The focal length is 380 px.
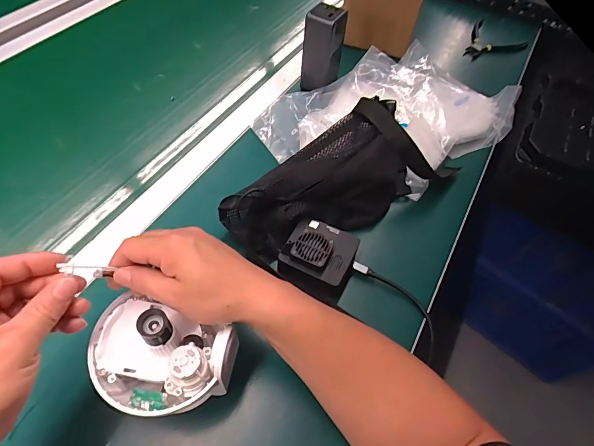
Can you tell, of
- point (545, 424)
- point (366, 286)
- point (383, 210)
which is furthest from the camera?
point (545, 424)

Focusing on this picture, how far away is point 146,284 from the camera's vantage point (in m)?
0.309

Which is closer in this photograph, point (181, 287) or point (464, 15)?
point (181, 287)

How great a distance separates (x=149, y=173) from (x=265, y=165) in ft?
0.546

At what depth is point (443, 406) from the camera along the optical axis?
317mm

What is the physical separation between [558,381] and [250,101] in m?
1.152

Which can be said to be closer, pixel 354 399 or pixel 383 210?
pixel 354 399

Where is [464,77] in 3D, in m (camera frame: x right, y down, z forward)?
(0.312, -0.271, 0.709)

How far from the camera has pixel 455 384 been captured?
4.498 feet

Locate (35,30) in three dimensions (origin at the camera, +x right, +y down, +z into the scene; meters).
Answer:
(-0.484, -0.356, 0.705)

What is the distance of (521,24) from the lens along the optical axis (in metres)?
0.762

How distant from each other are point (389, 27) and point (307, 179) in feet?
1.285

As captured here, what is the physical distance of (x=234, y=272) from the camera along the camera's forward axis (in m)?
0.307

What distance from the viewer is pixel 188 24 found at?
2.465ft

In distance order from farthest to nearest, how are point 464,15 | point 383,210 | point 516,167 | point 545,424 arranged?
point 545,424
point 464,15
point 516,167
point 383,210

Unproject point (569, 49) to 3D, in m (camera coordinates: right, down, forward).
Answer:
(0.510, -0.324, 0.712)

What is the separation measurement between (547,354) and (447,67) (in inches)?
31.99

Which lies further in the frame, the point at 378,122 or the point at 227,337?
the point at 378,122

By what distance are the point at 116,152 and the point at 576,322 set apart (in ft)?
3.534

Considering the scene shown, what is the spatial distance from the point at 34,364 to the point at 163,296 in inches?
3.61

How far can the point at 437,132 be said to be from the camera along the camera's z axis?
0.571m

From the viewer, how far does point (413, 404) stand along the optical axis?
31.2 centimetres

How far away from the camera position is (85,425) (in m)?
0.358
